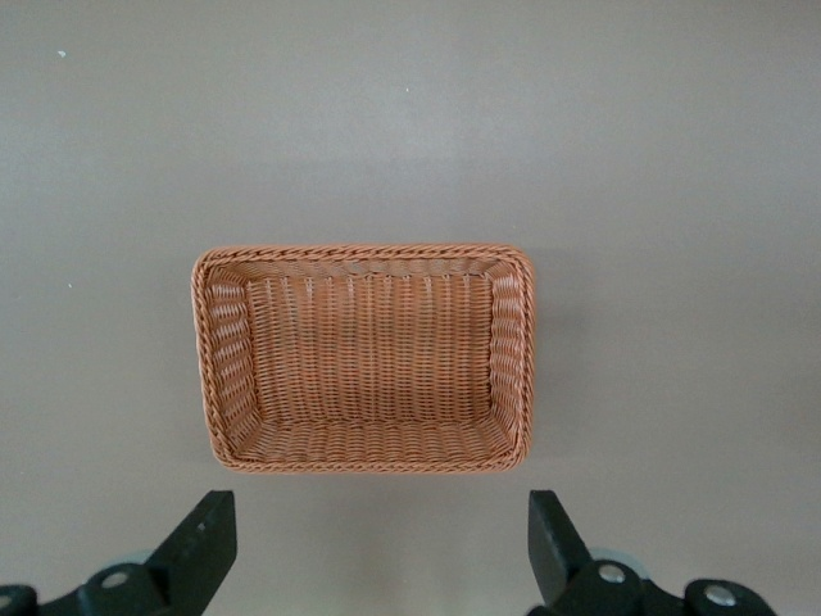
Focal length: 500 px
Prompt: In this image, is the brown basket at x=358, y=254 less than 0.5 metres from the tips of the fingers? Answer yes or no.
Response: yes

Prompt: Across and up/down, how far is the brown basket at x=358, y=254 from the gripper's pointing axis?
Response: 0.044 metres to the left, 0.091 metres up

